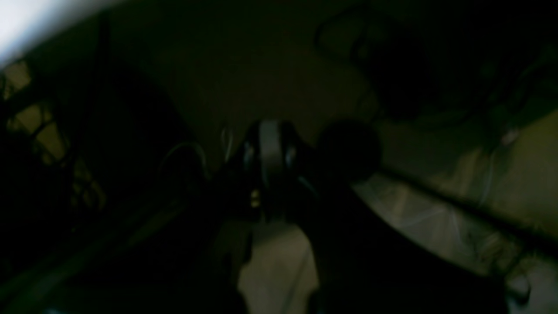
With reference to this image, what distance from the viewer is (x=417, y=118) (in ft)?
1.159

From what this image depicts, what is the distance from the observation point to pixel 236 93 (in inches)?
13.40

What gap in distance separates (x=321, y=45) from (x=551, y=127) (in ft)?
1.258

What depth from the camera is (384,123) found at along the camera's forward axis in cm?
35.4

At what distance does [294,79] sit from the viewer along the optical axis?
343mm

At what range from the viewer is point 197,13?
32.0 centimetres

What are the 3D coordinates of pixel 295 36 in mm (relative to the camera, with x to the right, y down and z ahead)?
(22, -169, 334)

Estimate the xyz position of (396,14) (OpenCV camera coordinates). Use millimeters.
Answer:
(166, -203, 336)

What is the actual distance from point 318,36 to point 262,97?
11.5cm

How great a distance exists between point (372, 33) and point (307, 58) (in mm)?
101

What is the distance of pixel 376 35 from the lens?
34.0 cm

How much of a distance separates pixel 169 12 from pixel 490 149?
509 millimetres

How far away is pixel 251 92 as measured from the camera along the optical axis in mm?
342

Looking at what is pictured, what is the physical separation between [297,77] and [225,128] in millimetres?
127

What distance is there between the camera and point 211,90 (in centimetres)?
33.8

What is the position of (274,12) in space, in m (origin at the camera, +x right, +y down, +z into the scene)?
(-0.007, -0.199, 0.328)

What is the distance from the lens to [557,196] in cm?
38.5

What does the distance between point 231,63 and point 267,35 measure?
0.064m
